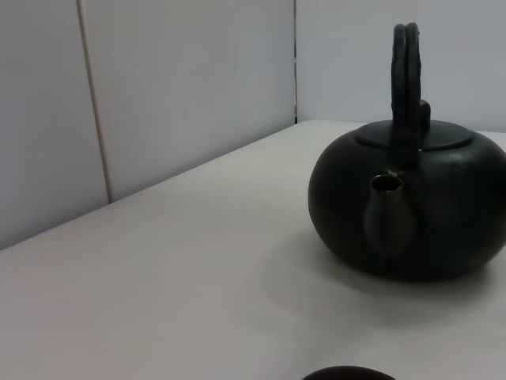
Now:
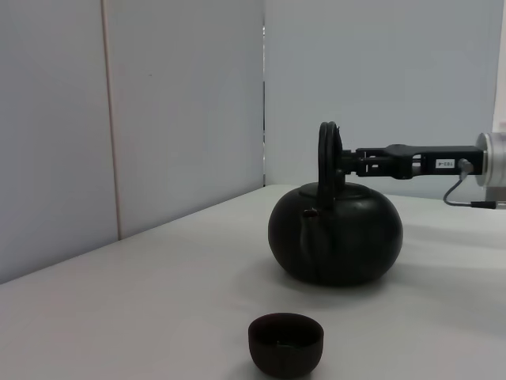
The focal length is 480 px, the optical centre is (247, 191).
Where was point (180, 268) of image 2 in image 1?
[185, 249]
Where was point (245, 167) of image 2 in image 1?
[271, 101]
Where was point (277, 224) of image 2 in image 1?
[323, 187]
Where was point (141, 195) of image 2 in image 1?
[135, 144]
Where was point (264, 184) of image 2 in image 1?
[296, 120]
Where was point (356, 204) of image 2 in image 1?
[454, 157]
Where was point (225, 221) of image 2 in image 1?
[247, 173]
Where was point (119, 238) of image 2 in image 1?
[110, 201]
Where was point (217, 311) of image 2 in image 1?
[234, 329]
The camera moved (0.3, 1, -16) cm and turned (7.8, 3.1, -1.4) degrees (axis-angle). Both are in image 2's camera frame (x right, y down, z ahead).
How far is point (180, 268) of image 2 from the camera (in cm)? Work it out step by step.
Match in image 1: (185, 249)
Lens distortion: small
With the camera's turn undone = (185, 249) rotated by (-7.8, -3.1, 1.4) degrees = (154, 316)
Shift in y = 316 − 268 = 48 px
Pixels from centre = 316 − 191 = 125 px
Depth = (focal length × move down − pixels from centre × move ahead) / shift = (480 × 1 − 125 × (-16)) / 48 = (480 − (-2000)) / 48 = 2480 / 48 = 51.7 cm
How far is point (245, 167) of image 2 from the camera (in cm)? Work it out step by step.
Match in image 1: (271, 101)
Lens distortion: small
With the camera's turn undone = (271, 101) rotated by (-7.8, -3.1, 1.4) degrees = (246, 168)
Shift in x = 246 − 245 = 1 px, too small to triangulate
Estimated depth ≈ 88.9 cm
